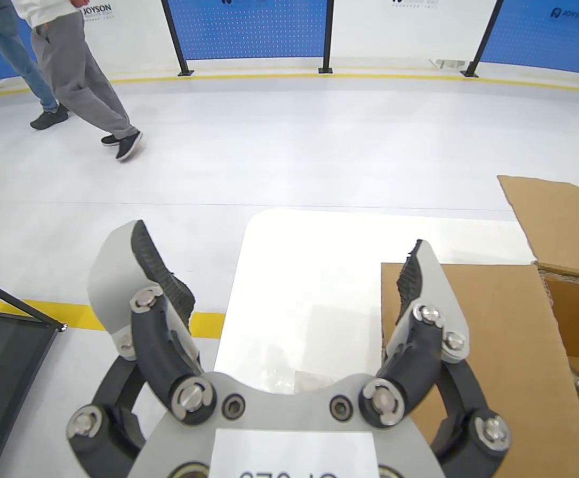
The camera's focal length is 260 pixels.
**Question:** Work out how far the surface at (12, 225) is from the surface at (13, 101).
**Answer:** 2.10 meters

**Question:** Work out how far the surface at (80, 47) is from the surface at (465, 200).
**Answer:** 2.15 meters

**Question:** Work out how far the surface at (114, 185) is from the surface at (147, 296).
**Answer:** 1.74 meters

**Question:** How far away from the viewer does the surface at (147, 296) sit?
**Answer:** 0.08 meters

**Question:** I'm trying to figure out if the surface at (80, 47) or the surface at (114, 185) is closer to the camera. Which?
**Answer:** the surface at (80, 47)

